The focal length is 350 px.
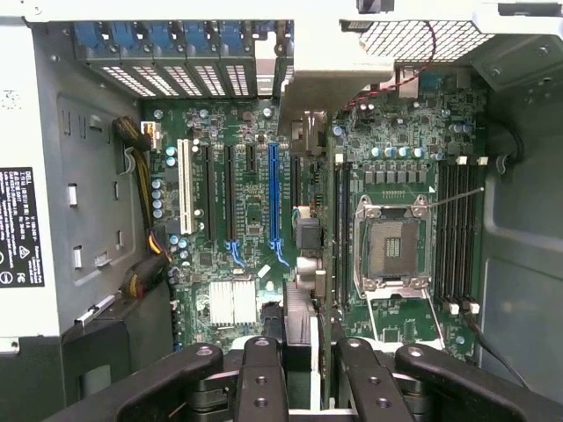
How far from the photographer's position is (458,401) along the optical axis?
9.0 centimetres

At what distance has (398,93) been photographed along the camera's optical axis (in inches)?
11.67

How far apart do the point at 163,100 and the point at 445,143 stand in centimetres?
26.9

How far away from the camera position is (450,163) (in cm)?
31.6

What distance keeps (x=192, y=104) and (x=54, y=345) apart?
0.725 ft

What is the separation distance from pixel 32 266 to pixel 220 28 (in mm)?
167

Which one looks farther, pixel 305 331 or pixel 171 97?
pixel 171 97

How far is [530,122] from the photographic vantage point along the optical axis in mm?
279

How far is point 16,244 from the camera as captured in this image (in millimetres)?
182

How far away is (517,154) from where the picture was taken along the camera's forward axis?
29.2 centimetres

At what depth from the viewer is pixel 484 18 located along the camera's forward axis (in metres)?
0.190

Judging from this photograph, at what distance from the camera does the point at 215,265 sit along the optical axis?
13.10 inches

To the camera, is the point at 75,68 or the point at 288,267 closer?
the point at 75,68

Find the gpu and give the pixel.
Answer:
[305,238]

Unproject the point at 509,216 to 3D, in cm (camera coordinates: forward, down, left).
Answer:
(30.8, 0.1, -20.6)

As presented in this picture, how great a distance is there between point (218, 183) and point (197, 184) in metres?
0.020

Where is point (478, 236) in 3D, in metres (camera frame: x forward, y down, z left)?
(0.342, 0.021, -0.197)

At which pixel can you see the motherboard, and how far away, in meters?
[247, 221], 0.330 meters

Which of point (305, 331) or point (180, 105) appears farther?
point (180, 105)
